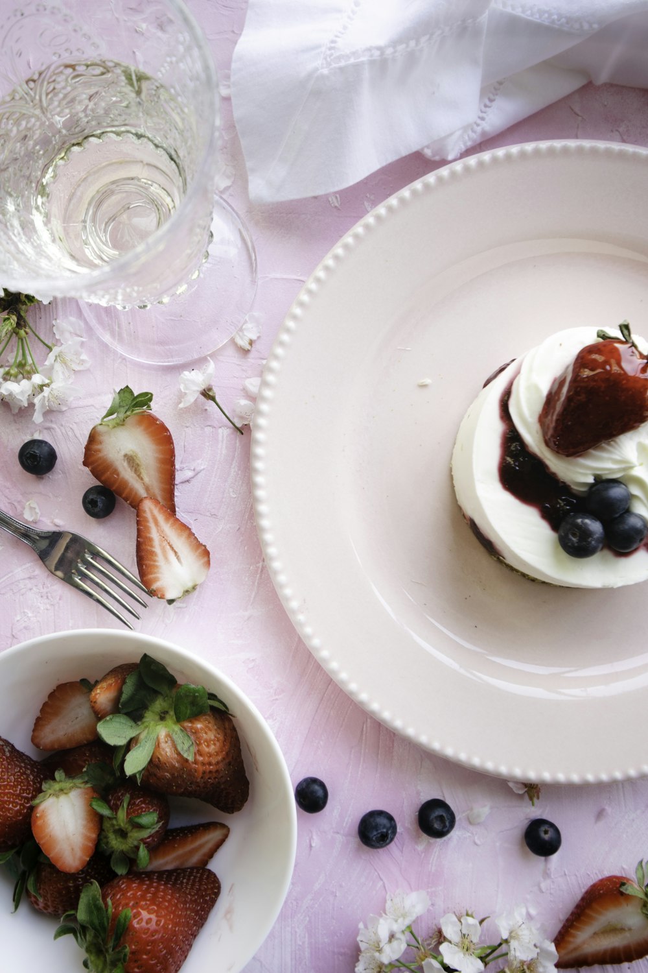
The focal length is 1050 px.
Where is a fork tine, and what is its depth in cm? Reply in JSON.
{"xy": [99, 599], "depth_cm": 43.0}
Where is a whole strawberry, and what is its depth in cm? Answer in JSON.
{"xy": [178, 739], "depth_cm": 38.9}
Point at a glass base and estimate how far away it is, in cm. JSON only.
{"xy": [192, 305], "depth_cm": 44.0}
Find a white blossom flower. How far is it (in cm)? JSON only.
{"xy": [519, 935], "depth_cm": 42.7}
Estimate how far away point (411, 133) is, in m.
0.430
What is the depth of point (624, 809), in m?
0.444
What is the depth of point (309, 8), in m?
0.424
